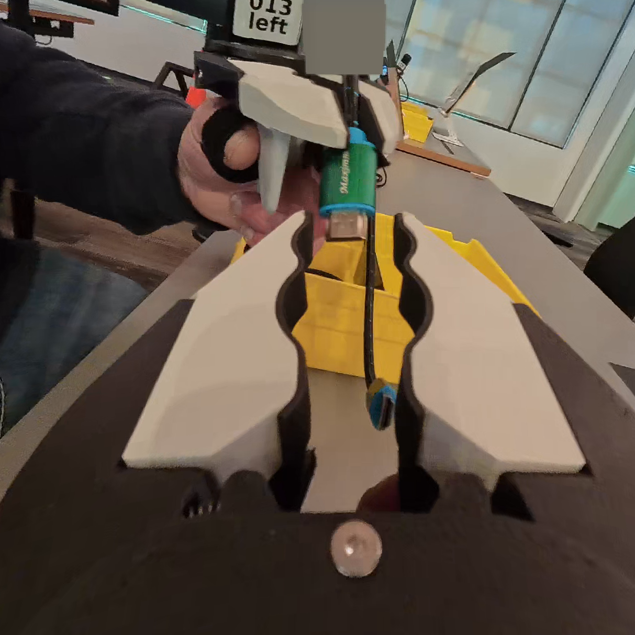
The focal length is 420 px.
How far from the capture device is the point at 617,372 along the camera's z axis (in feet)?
1.800

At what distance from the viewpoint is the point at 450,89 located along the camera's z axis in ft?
14.744

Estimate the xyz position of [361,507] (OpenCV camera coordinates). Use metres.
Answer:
(0.030, 0.115, 0.283)

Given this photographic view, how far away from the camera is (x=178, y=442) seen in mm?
70

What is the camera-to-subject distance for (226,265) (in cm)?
52.6

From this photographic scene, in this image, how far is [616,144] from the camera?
4.297 m

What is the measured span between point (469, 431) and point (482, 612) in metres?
0.025

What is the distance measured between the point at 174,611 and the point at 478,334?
6.4cm

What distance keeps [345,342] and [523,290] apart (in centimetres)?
48.4

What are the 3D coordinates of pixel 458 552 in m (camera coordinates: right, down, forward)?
(0.017, 0.027, 0.053)

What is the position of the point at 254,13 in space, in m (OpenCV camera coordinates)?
(-0.035, -0.172, 0.219)

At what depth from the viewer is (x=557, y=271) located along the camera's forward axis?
0.858m

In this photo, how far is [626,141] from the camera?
13.842ft

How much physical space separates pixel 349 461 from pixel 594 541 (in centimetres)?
28.6

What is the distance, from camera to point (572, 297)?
0.750m

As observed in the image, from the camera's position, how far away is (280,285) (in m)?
0.099
